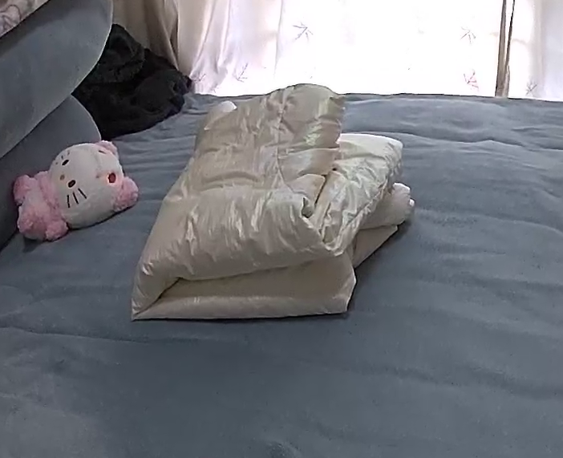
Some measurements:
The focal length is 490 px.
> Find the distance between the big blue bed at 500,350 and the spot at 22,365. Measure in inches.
Around 21.2 in.
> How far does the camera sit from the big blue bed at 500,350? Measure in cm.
I'd say 43.5 cm.
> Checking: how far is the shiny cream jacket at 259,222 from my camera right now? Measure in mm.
Roughly 492 mm.
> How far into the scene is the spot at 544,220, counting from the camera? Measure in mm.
Its depth is about 662 mm.
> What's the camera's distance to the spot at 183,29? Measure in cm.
The camera is 145.1 cm from the spot at 183,29.
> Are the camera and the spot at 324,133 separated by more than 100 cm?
no
